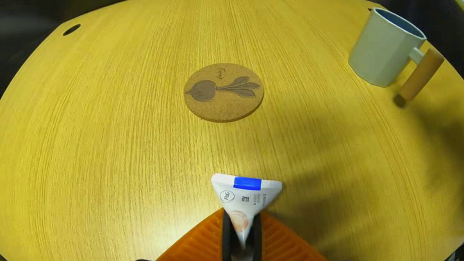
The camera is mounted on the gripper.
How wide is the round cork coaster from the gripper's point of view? I'd put it at 83 millimeters.
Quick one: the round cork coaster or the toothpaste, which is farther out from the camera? The round cork coaster, it's more distant.
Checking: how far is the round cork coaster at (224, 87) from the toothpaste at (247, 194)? About 129 millimeters, straight-line.
